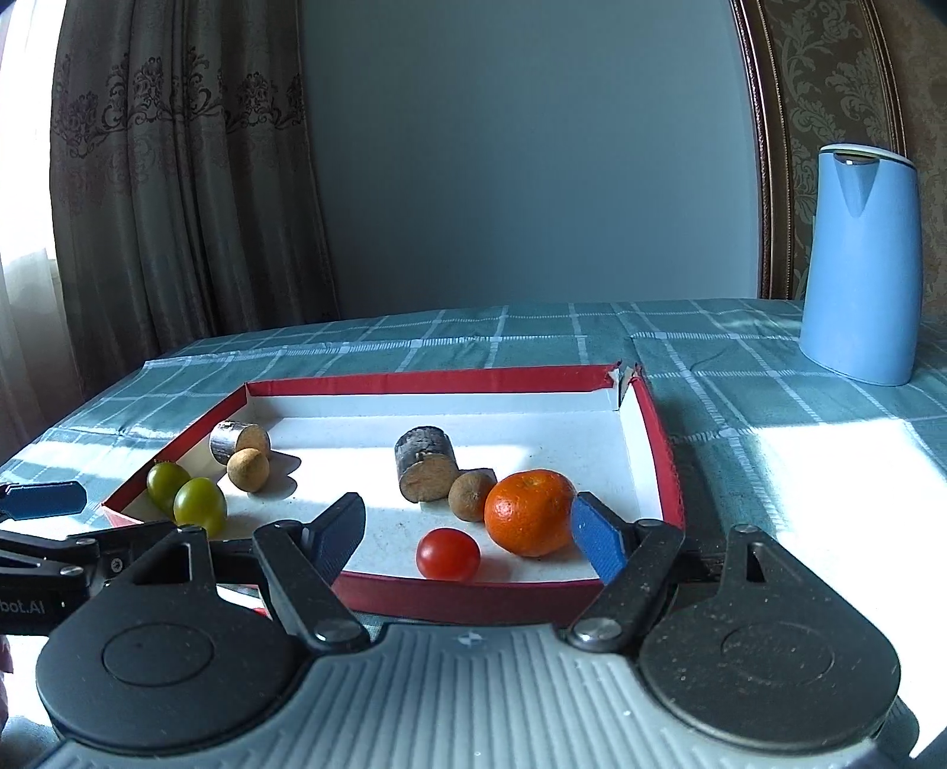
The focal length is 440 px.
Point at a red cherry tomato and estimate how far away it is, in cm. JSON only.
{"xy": [448, 553], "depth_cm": 18.2}
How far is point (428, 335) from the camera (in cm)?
53.5
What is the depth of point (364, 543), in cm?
21.8
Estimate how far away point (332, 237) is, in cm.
129.1
